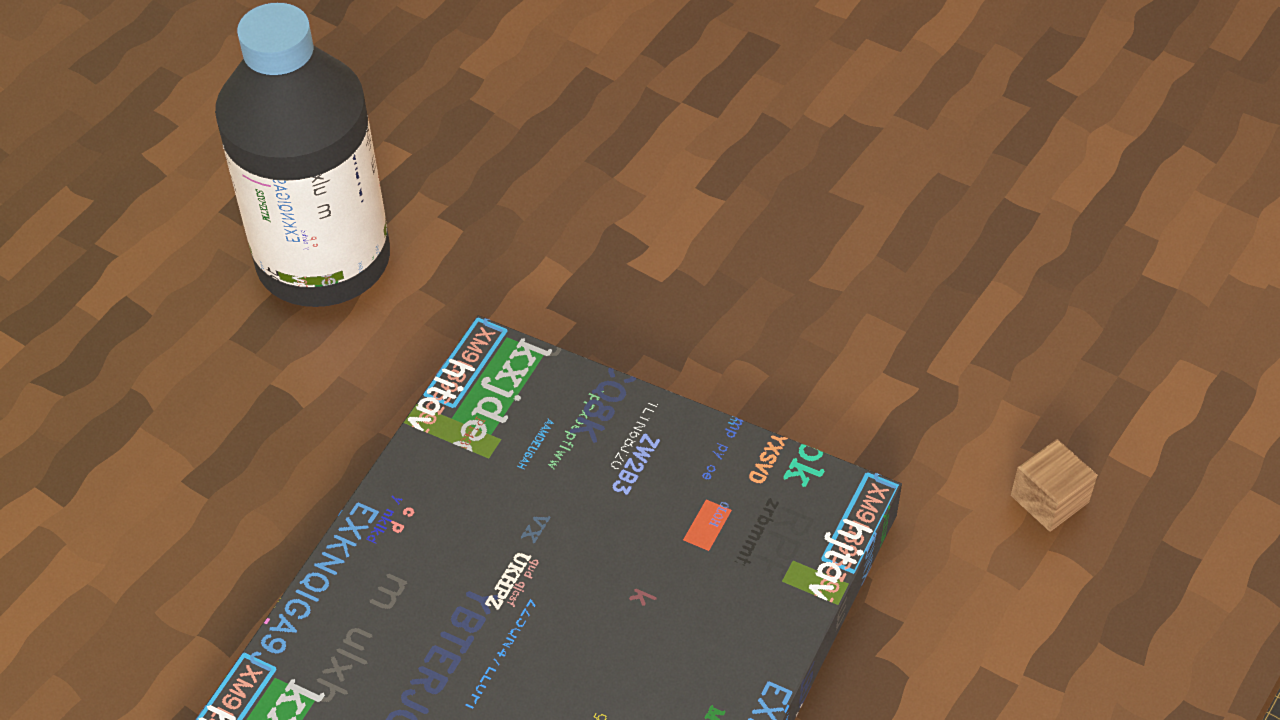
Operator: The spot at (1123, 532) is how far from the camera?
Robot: Around 33.7 in
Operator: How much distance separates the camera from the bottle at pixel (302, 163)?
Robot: Around 33.8 in
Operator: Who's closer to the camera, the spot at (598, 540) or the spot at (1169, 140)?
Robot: The spot at (598, 540)
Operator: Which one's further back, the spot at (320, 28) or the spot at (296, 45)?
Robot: The spot at (320, 28)
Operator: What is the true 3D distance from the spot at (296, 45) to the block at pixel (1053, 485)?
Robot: Around 14.5 in
